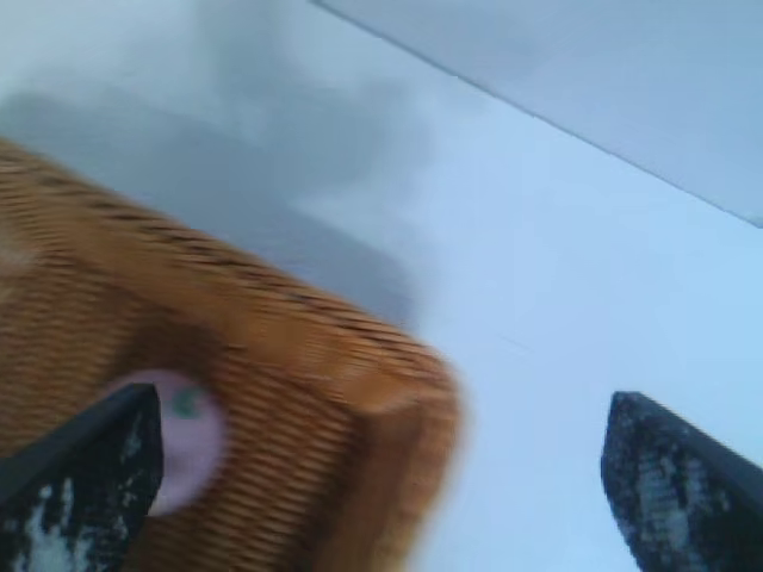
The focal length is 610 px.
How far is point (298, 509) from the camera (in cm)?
30.9
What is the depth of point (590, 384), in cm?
31.8
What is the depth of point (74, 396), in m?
0.32
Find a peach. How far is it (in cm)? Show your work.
Pixel: (190, 441)
Opposite edges: (151, 370), (197, 496)
Size in pixels = sqrt((197 - 151)^2 + (496 - 370)^2) = 134 px
Physical size ≈ 6.8 cm
Distance from the camera = focal length * physical size / size in pixels = 610 * 6.8 / 134 = 31.0 cm
